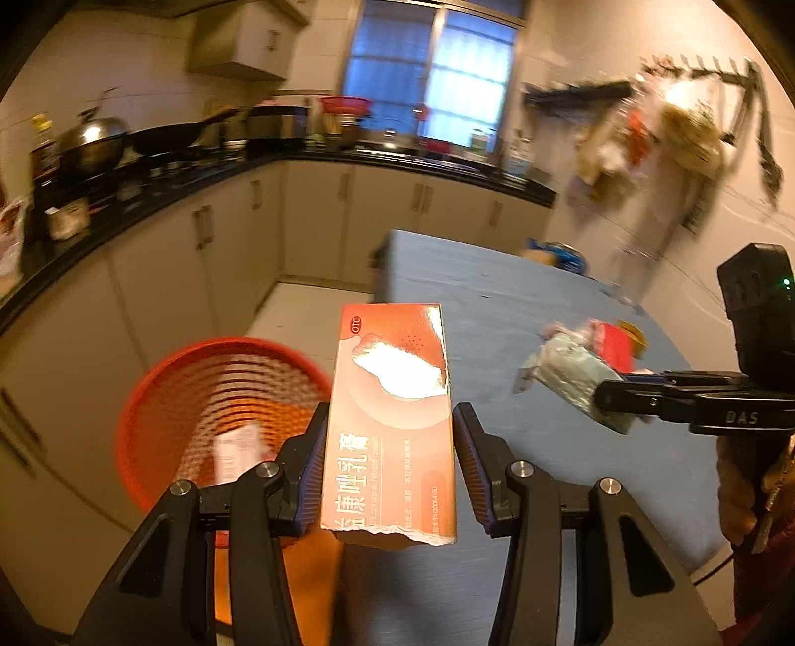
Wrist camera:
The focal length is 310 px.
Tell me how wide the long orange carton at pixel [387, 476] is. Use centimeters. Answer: 4.5 centimeters.
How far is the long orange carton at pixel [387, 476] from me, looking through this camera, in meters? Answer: 0.093 meters.
